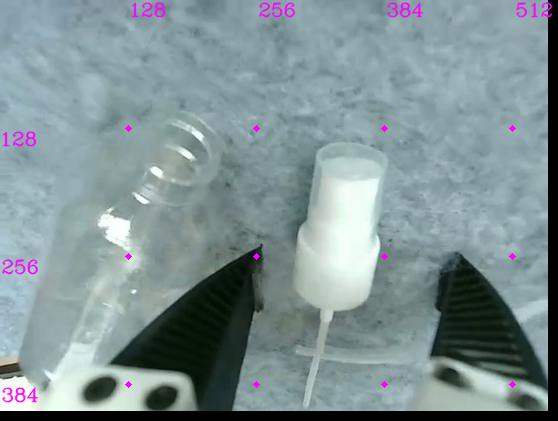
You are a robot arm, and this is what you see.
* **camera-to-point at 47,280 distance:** 16.7cm
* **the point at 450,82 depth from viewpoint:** 9.5cm
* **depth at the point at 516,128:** 9.8cm
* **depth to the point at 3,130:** 12.6cm
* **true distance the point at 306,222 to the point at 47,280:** 12.4cm
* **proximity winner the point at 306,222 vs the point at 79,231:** The point at 306,222
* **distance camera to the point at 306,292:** 11.0cm
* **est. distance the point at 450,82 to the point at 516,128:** 2.1cm
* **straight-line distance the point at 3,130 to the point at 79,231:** 4.2cm
